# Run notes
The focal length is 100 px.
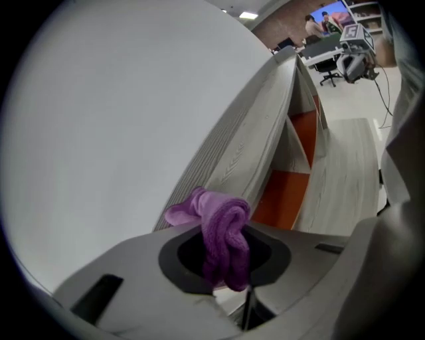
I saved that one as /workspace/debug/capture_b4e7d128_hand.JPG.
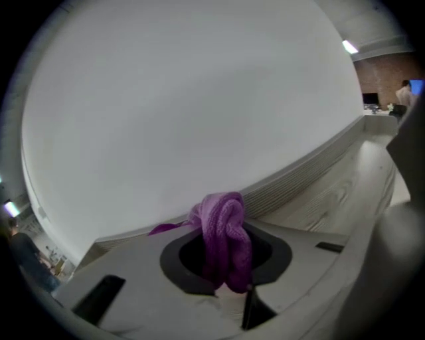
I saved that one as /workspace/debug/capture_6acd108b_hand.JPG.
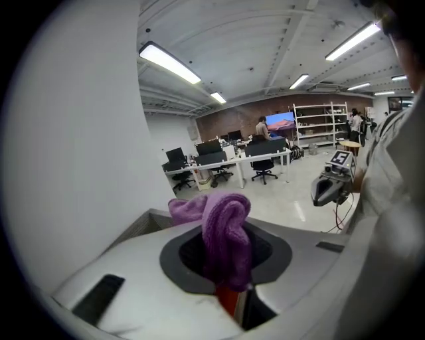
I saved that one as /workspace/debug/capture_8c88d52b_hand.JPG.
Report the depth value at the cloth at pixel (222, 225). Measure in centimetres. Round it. ~8 centimetres.
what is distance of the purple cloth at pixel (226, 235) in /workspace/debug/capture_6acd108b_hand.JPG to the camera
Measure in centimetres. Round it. ~7 centimetres.
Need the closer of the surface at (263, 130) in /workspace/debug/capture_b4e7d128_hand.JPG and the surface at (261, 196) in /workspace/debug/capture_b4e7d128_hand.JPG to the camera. The surface at (263, 130) in /workspace/debug/capture_b4e7d128_hand.JPG.
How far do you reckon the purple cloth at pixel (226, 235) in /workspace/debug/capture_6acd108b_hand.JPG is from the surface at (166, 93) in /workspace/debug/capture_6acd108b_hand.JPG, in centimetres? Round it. ~15 centimetres.
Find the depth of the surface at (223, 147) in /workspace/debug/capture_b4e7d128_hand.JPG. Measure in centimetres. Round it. ~22 centimetres.
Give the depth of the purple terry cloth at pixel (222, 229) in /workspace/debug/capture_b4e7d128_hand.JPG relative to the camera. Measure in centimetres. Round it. ~7 centimetres.
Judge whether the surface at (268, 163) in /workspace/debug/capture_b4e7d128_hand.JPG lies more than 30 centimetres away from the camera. No.
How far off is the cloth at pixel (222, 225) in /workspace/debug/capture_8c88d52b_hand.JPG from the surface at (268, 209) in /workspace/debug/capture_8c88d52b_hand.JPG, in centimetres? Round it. ~170 centimetres.
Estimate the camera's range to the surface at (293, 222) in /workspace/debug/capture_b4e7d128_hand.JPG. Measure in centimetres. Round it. ~19 centimetres.
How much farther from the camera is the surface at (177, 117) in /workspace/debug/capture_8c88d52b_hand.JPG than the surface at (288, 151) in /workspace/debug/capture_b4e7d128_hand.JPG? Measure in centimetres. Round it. 336 centimetres.
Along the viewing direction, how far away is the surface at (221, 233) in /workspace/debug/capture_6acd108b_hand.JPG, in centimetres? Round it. ~7 centimetres.
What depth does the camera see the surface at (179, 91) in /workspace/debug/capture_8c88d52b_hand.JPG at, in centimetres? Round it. ~233 centimetres.
